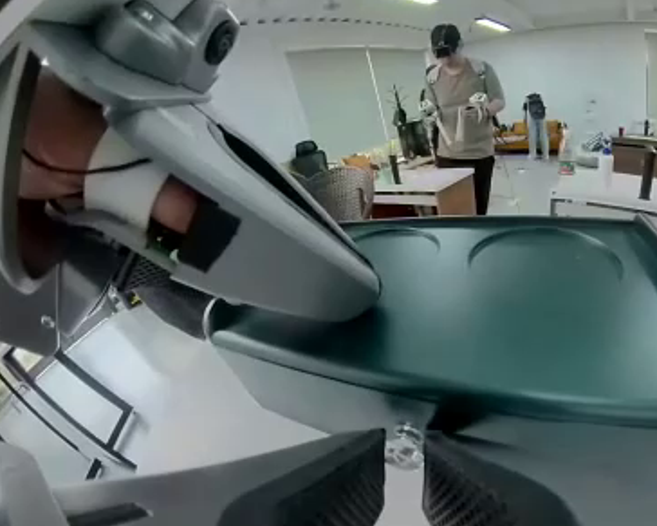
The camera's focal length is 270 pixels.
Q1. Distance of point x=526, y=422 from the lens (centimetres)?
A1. That's 5.5 cm.

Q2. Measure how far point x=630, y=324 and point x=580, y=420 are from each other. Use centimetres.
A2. Around 4.6 cm, point to point.

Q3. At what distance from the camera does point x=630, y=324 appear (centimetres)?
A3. 5.5 cm.

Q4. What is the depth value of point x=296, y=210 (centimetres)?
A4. 8.9 cm, roughly.

